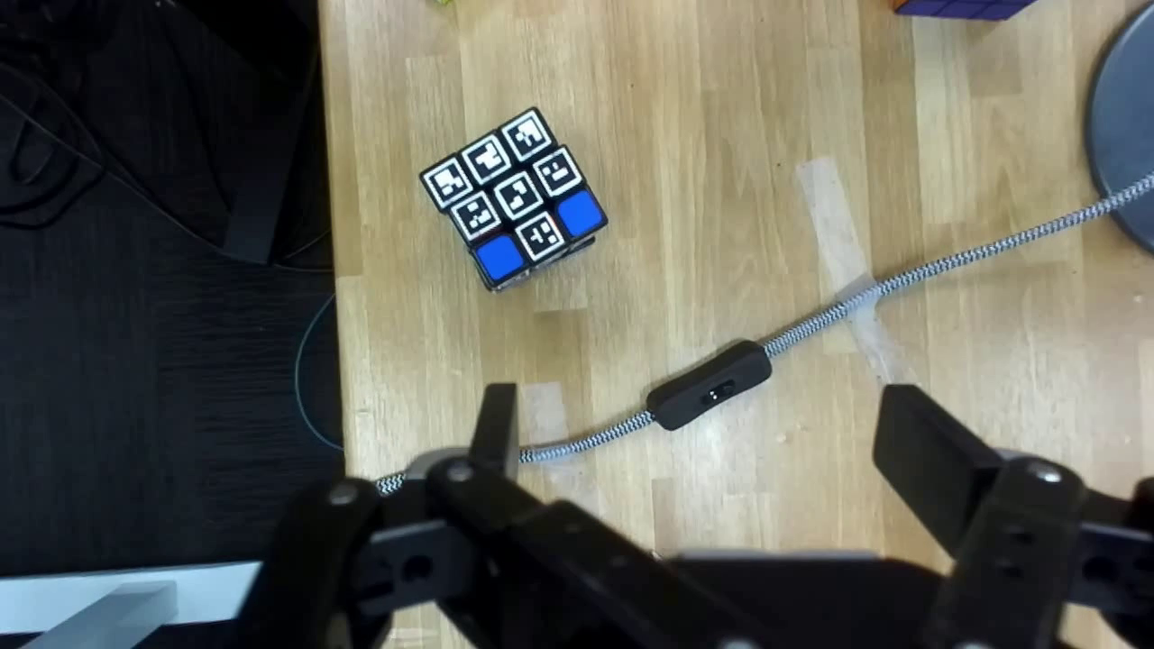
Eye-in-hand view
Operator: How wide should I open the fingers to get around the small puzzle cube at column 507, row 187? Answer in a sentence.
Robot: The small puzzle cube at column 507, row 187 measures 5.4 centimeters across.
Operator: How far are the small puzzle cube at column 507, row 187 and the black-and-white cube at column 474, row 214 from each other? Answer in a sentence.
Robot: The estimated distance from the black-and-white cube at column 474, row 214 to the small puzzle cube at column 507, row 187 is 1.7 centimeters.
